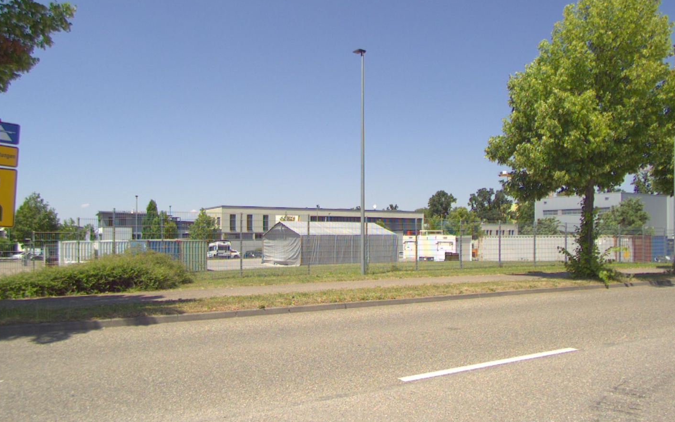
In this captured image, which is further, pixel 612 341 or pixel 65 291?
pixel 65 291

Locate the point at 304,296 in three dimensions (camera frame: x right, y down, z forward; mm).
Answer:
(-645, 1561, 8785)

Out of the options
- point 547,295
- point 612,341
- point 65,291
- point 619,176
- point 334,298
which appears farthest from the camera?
point 619,176

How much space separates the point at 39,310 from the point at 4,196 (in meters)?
1.82

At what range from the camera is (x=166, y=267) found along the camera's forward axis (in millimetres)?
12006

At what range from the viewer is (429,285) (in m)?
11.0

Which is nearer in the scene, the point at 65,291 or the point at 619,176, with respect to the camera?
the point at 65,291

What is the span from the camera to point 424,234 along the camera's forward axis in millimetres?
58938

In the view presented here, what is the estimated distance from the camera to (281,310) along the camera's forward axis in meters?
8.11

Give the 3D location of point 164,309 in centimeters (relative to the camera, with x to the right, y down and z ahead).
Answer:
(-277, 151, 722)

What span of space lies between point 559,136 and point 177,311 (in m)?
11.1

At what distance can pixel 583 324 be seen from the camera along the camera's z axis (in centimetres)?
791

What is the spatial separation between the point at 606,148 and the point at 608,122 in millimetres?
745

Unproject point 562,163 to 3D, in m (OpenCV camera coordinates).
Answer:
(6.30, -1.28, 13.85)

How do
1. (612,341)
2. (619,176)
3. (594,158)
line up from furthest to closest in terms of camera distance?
(619,176) → (594,158) → (612,341)

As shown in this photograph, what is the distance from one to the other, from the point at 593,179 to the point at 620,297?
5566 mm

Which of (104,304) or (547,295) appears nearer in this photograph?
(104,304)

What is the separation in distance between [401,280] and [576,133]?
642cm

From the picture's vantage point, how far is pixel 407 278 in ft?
45.6

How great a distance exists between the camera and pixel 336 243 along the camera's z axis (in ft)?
152

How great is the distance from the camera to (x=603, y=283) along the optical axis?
46.6 feet

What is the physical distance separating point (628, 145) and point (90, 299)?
15285 millimetres

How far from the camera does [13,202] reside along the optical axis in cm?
701
